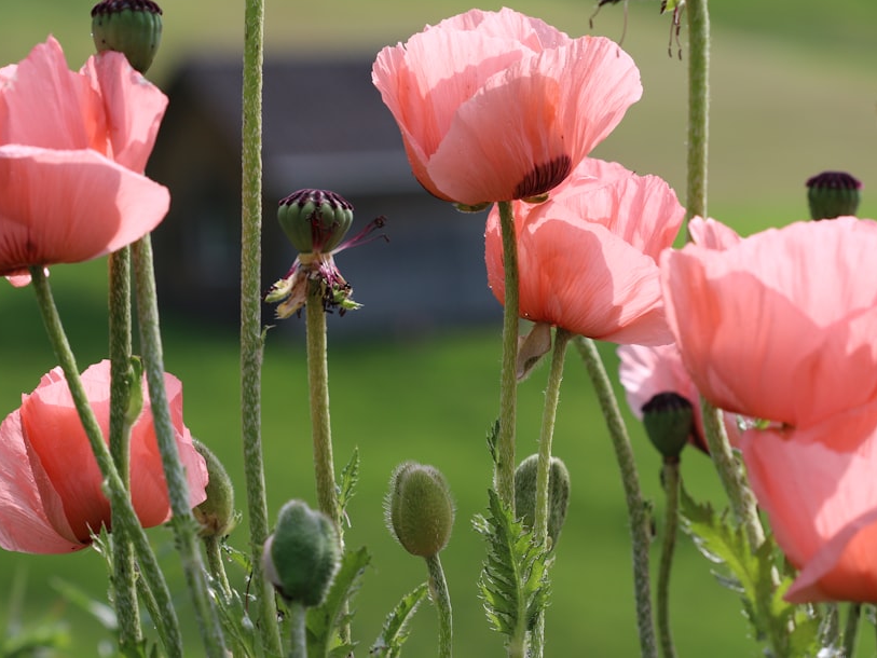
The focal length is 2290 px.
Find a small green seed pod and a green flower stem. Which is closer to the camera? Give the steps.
Small green seed pod: at (302, 553), depth ≈ 67.0 cm
Green flower stem: at (508, 362), depth ≈ 75.7 cm
Compare the depths: 67.0 < 75.7
Answer: small green seed pod
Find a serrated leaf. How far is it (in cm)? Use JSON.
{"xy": [511, 572], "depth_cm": 75.0}
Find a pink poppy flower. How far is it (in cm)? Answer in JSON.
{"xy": [799, 318], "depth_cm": 66.9}
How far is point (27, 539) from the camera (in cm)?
80.1
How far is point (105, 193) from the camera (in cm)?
67.7
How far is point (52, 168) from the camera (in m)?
0.684
